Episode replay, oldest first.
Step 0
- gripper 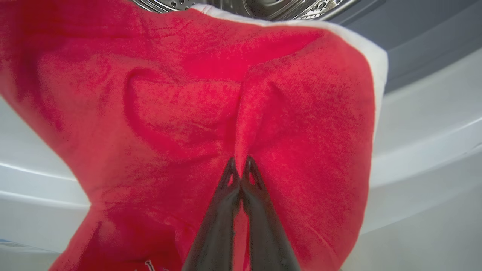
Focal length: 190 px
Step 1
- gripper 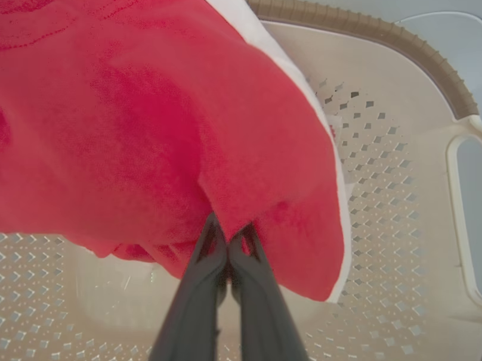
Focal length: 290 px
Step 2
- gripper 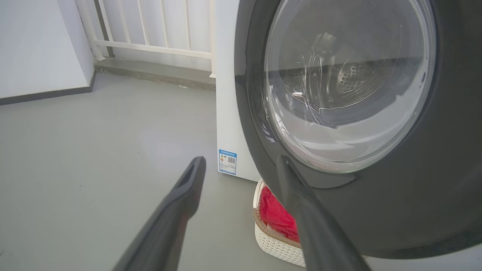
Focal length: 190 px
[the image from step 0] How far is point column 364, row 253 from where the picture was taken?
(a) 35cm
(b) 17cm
(a)
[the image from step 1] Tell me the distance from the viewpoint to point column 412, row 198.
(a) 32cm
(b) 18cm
(b)
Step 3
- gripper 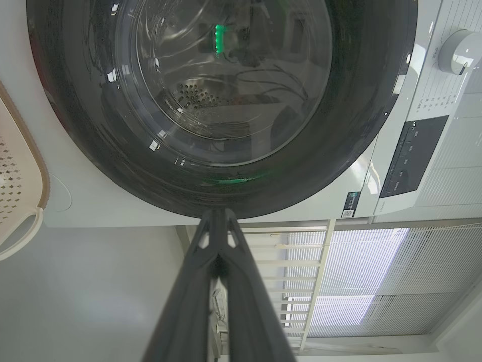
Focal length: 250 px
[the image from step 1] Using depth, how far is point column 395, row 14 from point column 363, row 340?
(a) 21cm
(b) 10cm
(a)
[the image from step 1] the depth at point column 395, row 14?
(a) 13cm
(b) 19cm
(b)
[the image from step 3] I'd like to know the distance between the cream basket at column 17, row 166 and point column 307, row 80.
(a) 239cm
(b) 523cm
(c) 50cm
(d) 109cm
(c)
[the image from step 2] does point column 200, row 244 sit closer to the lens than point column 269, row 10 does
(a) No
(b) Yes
(a)
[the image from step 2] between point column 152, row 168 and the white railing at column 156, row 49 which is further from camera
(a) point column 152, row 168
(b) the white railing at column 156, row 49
(b)
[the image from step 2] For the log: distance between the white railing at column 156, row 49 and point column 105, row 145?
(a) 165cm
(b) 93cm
(b)
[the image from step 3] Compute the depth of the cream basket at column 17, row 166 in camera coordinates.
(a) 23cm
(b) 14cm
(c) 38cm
(c)
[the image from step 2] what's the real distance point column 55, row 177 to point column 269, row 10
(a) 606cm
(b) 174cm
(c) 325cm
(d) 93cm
(d)
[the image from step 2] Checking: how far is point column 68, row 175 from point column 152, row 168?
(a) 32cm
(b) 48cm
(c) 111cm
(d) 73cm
(a)
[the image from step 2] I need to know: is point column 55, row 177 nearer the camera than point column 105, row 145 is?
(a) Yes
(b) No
(a)
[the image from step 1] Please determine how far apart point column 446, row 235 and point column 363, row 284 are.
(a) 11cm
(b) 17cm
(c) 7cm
(c)
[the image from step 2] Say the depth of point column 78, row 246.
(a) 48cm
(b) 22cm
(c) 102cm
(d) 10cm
(a)
